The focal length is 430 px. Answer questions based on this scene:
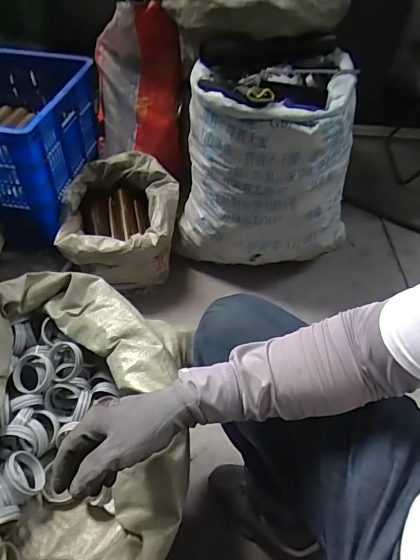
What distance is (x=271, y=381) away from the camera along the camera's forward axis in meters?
0.461

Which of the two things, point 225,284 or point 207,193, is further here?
point 225,284

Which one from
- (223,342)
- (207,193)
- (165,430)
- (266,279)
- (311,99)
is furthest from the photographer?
(266,279)

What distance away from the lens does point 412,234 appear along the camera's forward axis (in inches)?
52.53

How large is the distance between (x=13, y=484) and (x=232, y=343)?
337mm

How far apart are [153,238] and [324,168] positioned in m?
0.445

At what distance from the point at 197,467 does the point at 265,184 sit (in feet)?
2.106

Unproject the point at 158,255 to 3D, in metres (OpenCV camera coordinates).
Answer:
(-0.135, -0.064, 1.127)

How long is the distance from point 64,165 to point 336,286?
0.844 meters

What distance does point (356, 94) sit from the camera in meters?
0.954

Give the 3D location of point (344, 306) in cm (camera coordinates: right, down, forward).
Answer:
(38.7, 7.6, 124.5)

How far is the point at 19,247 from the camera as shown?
1.267 metres

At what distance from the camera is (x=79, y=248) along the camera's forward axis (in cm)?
106.5

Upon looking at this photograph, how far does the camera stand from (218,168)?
1.014 m

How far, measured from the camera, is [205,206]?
111.5 centimetres

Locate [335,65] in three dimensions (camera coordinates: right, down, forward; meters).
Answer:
(0.285, -0.487, 0.981)

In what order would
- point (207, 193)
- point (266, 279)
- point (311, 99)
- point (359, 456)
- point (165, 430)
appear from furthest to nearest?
1. point (266, 279)
2. point (207, 193)
3. point (311, 99)
4. point (359, 456)
5. point (165, 430)

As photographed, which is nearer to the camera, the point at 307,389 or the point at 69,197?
the point at 307,389

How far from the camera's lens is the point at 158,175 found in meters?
1.254

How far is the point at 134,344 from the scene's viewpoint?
2.000ft

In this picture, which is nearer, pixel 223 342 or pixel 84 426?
pixel 84 426

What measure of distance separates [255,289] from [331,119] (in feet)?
1.615

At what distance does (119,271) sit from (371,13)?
2.763 ft
